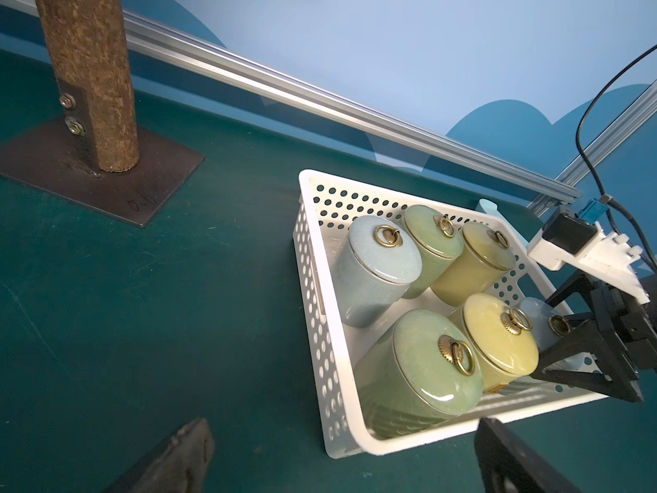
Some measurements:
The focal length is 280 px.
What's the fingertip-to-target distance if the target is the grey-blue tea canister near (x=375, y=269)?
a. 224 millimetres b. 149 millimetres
b.
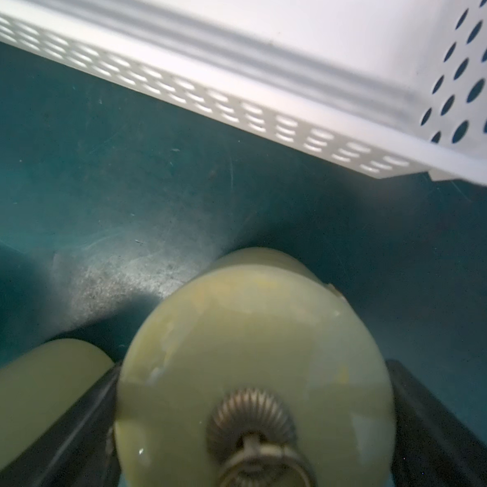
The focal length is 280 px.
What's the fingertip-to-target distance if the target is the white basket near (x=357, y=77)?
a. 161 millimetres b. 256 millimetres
a.
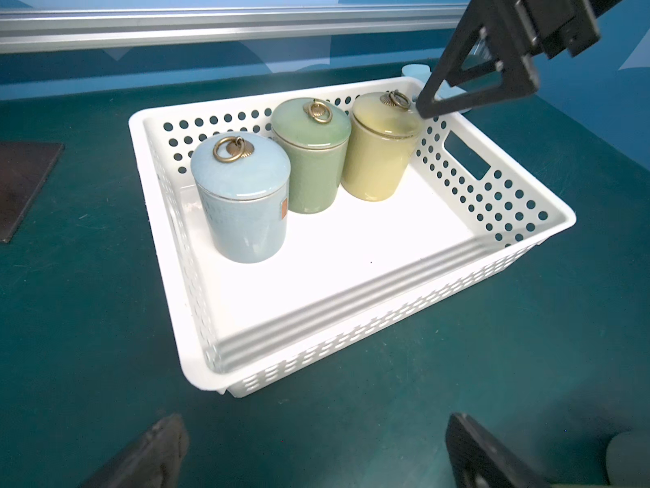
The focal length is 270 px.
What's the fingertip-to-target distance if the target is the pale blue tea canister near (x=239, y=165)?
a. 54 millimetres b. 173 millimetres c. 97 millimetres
b.
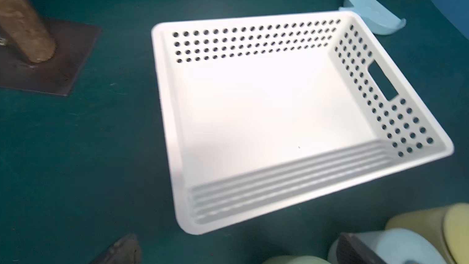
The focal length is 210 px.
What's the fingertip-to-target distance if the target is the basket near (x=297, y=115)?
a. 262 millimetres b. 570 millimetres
a.
